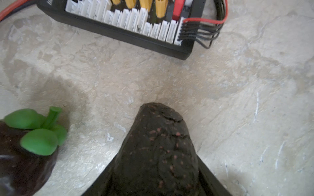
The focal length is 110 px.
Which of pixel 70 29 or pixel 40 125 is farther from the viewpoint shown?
pixel 70 29

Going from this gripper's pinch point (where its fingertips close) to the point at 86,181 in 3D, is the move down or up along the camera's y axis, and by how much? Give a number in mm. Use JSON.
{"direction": "down", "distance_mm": 29}

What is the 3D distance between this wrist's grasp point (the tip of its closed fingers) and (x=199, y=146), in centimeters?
4.6

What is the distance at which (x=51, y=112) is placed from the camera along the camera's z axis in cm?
9.4

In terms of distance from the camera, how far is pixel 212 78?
0.11m

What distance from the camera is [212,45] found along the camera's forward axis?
109 millimetres

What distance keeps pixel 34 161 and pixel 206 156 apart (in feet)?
0.46

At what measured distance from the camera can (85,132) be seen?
0.366 ft

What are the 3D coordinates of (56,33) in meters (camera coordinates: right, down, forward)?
(-0.102, -0.061, 0.112)

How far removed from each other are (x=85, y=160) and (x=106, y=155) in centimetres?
2.2

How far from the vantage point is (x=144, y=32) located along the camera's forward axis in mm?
94

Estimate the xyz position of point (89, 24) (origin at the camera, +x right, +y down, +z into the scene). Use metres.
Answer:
(-0.061, -0.061, 0.099)

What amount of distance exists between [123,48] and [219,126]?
0.395ft

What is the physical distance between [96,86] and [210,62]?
11.6cm

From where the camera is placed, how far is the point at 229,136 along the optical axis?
0.11m

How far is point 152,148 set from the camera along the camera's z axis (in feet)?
0.20

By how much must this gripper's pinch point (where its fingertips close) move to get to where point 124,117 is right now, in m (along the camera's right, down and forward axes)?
(-0.031, -0.031, 0.017)

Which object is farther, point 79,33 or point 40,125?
point 79,33

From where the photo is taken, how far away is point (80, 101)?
4.39 inches

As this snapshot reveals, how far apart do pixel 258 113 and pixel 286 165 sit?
55mm

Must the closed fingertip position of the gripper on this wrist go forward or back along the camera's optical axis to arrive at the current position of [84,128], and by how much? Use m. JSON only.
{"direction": "forward", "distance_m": 0.017}

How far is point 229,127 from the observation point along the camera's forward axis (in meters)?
0.11

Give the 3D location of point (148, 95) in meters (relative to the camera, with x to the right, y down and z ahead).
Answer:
(-0.008, -0.001, 0.110)

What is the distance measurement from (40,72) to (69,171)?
3.92 inches
